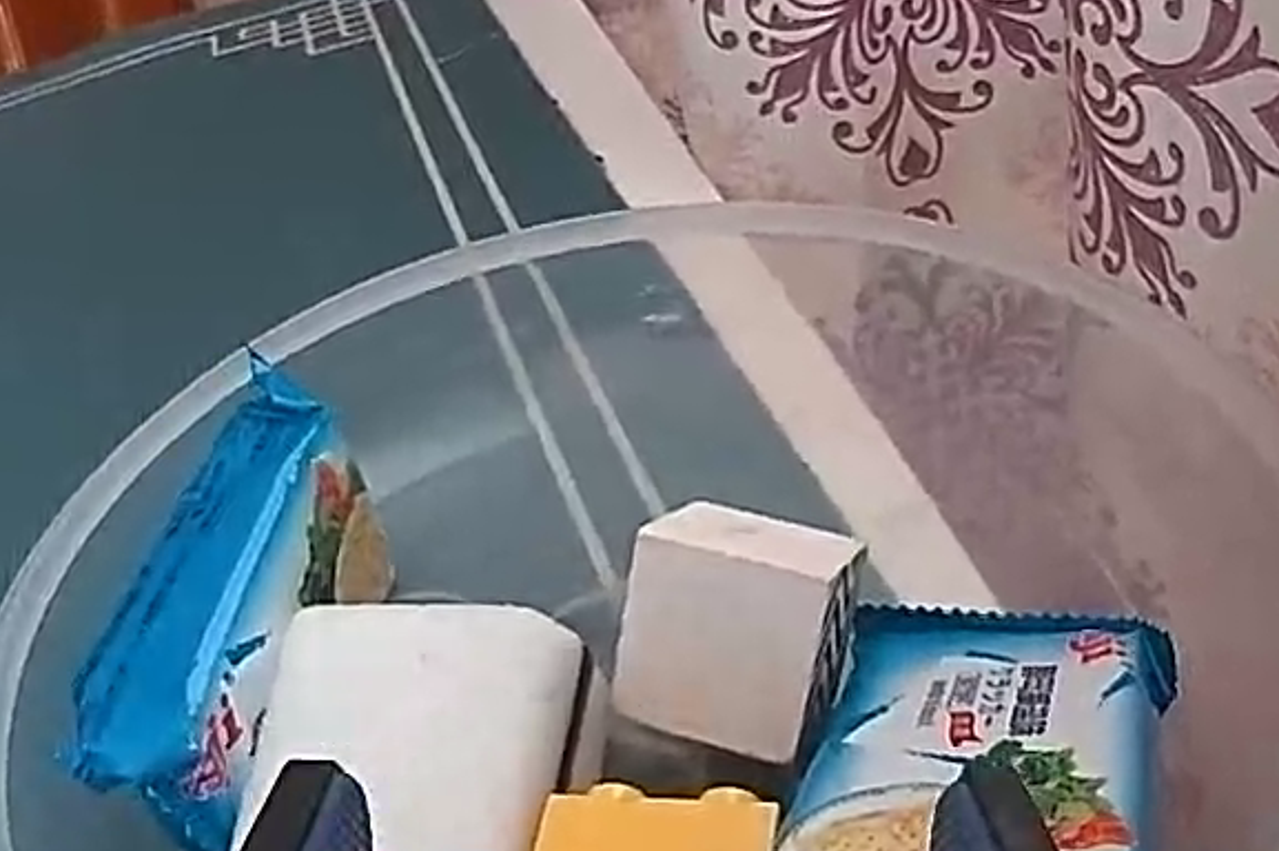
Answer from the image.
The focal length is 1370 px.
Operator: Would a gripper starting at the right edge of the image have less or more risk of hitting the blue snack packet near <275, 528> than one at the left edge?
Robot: less
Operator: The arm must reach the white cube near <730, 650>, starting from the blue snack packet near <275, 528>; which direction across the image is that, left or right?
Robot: right
